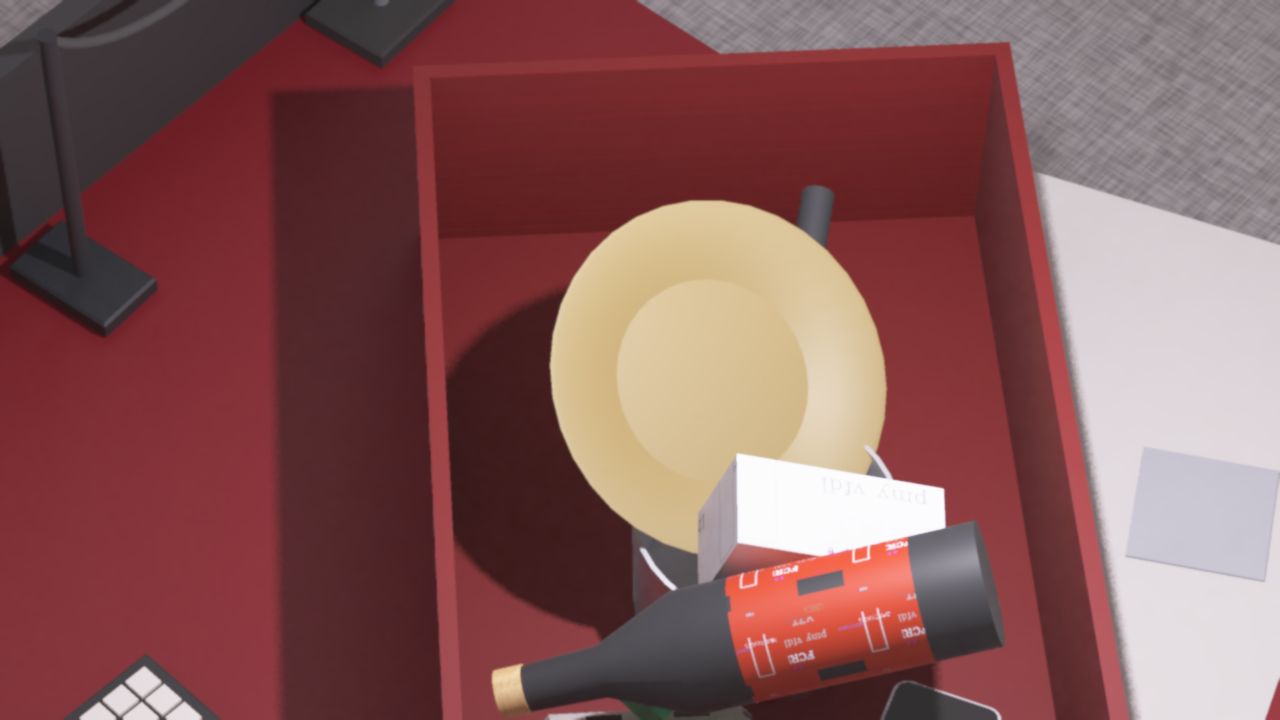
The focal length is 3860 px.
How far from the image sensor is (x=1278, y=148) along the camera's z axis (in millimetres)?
3782

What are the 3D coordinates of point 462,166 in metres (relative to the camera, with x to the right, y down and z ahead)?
(-0.121, -0.132, 2.632)

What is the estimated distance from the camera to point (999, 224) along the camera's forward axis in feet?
8.519

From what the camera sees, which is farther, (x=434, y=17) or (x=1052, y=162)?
(x=1052, y=162)

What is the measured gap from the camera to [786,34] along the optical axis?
3.864 metres

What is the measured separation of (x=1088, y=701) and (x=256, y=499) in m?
0.582

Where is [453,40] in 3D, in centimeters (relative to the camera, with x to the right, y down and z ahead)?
(-13.6, -23.3, 281.1)

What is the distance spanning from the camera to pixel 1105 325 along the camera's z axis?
265.7cm

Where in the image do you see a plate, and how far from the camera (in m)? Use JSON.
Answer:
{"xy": [711, 360], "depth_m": 2.452}

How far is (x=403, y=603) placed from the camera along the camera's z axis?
2.505 m

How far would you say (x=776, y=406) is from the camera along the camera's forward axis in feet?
8.079

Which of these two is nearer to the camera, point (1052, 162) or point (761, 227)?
point (761, 227)

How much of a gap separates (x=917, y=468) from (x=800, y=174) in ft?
0.759

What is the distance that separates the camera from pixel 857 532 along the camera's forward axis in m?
2.305

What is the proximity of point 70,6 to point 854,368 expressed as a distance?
58.9 centimetres

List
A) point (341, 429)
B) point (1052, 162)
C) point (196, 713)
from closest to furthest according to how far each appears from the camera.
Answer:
point (196, 713) → point (341, 429) → point (1052, 162)

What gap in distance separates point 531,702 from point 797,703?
23.1 cm

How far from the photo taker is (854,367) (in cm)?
247.7

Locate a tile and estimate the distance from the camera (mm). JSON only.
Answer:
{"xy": [1202, 514], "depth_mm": 2556}
